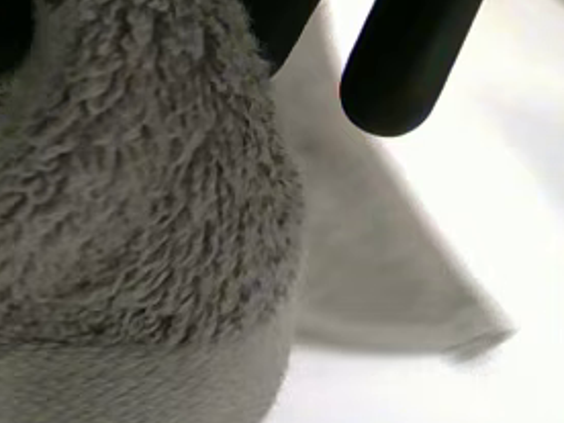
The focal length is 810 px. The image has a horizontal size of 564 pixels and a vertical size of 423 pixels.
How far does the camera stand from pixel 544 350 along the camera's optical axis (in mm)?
237

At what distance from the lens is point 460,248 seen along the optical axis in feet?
0.813

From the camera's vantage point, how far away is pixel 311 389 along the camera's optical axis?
0.174 m

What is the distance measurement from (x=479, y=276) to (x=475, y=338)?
2.7 cm

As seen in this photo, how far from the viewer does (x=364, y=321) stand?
19.8 cm

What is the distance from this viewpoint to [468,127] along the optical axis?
32.0cm

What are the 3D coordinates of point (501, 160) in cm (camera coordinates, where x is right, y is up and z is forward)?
(7.9, 2.0, 31.4)

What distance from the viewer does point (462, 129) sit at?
314 millimetres

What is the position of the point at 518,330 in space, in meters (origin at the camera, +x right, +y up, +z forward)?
(0.062, -0.031, 0.236)

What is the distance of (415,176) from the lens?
0.263m

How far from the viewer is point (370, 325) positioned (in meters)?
0.199

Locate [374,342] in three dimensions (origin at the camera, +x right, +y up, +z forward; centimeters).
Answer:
(2.0, -2.9, 19.5)

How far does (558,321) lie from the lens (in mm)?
252
